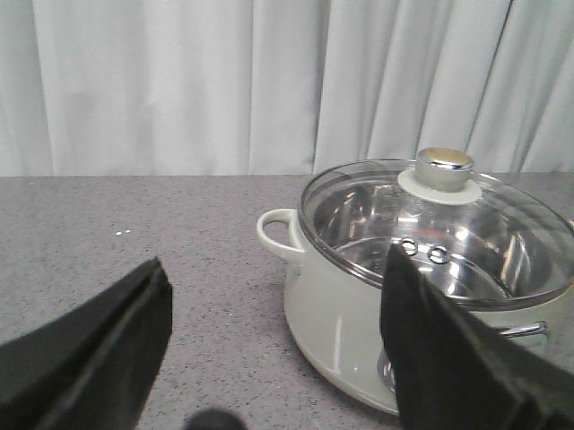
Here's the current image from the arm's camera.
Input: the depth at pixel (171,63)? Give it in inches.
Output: roughly 26.2in
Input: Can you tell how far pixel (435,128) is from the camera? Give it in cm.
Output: roughly 78.5cm
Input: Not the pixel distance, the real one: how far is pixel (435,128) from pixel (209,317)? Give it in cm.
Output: roughly 53.6cm
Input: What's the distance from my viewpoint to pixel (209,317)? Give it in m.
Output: roughly 0.453m
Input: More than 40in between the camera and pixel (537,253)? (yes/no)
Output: no
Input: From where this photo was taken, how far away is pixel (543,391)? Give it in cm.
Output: roughly 6.5cm
